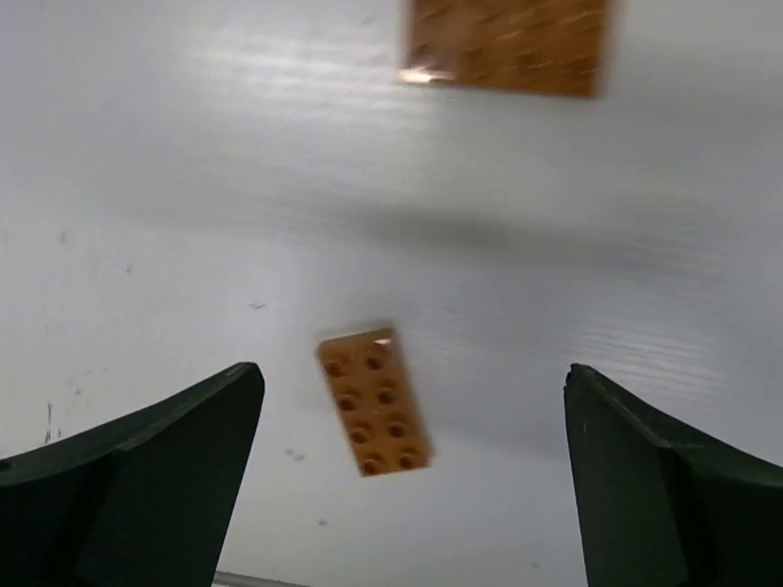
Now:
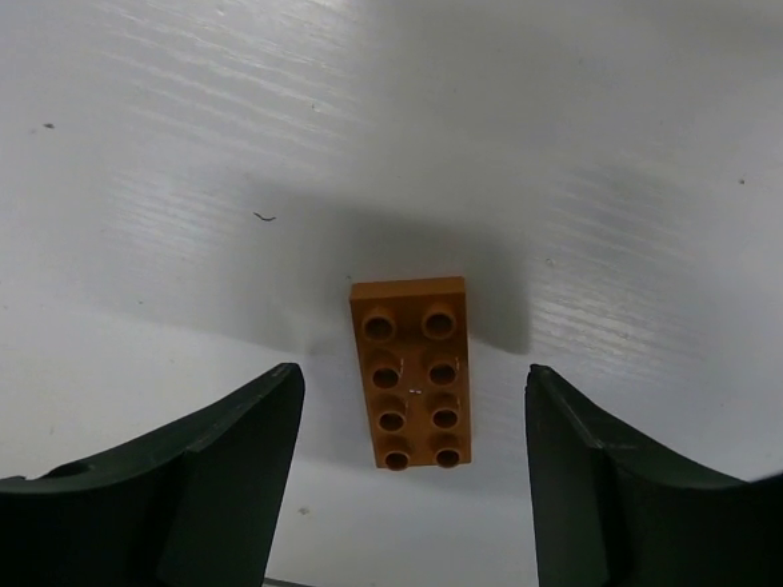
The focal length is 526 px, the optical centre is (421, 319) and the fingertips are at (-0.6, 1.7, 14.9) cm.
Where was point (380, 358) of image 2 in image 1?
[341, 390]
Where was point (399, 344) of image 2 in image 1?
[353, 379]
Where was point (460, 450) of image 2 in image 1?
[415, 455]
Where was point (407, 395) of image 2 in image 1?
[368, 416]
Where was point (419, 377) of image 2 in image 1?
[373, 401]
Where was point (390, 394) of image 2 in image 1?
[354, 416]
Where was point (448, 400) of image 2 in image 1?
[396, 417]
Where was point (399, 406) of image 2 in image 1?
[362, 424]
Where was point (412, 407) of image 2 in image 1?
[374, 425]
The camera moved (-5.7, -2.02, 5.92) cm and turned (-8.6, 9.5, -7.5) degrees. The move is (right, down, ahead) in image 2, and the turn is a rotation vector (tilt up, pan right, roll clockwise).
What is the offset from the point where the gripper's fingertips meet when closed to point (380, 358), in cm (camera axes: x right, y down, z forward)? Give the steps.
Same point in image 1: (341, 390)
Lens distortion: small
With the camera's turn undone = (341, 390) rotated by (8.6, -9.5, 7.5) degrees = (246, 295)
Disparity in x = 246 - 380 = -134 px
Pixels from centre = 246 - 421 = -175 px
Depth = (focal length × move right - pixels from centre × move ahead) / disparity = (526 × (-5.7) - (-175) × 5.92) / (-134) = (-2998.2 - (-1036)) / (-134) = -1962.2 / (-134) = 14.6 cm
Right of the camera = (x - centre x) × depth / focal length = (380 - 421) × 14.6 / 526 = -1.1 cm
Down from the camera = (y - centre y) × depth / focal length = (358 - 319) × 14.6 / 526 = 1.1 cm
Offset = (right, down, depth) - fingertips = (-1.1, 1.1, 14.6) - (-0.6, 1.7, 14.9) = (-0.5, -0.6, -0.3) cm
Between the fingers? yes
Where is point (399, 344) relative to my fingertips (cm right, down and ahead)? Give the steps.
Same point in image 1: (353, 379)
Lens distortion: small
With the camera's turn undone = (353, 379) rotated by (8.6, -9.5, 7.5) degrees = (260, 285)
Disparity in x = 260 - 399 = -139 px
Pixels from centre = 260 - 421 = -161 px
Depth = (focal length × move right - pixels from centre × move ahead) / disparity = (526 × (-5.7) - (-161) × 5.92) / (-139) = (-2998.2 - (-953.12)) / (-139) = -2045.08 / (-139) = 14.7 cm
Right of the camera = (x - centre x) × depth / focal length = (399 - 421) × 14.7 / 526 = -0.6 cm
Down from the camera = (y - centre y) × depth / focal length = (344 - 319) × 14.7 / 526 = 0.7 cm
Offset = (right, down, depth) - fingertips = (-0.6, 0.7, 14.7) - (-0.6, 1.7, 14.9) = (0.0, -1.0, -0.2) cm
Between the fingers? maybe
